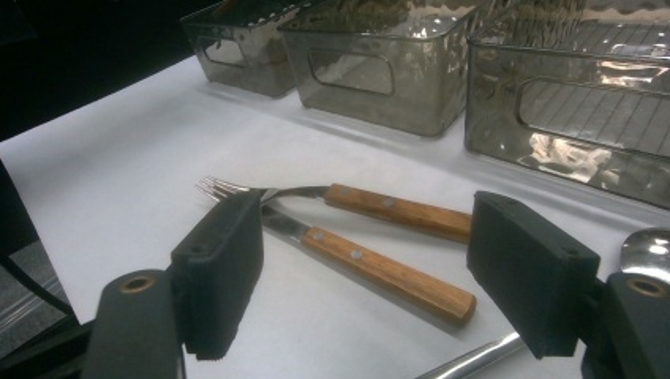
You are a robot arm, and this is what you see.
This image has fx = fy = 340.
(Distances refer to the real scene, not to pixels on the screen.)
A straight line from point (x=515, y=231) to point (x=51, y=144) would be 48.7 centimetres long.
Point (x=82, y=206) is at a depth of 28.8 centimetres.
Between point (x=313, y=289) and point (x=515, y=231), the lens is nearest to point (x=515, y=231).
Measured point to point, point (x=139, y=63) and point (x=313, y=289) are 56.6 centimetres apart.
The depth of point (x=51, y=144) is 39.2 centimetres.
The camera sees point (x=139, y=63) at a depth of 57.2 centimetres.
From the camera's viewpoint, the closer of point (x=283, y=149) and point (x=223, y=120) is point (x=283, y=149).
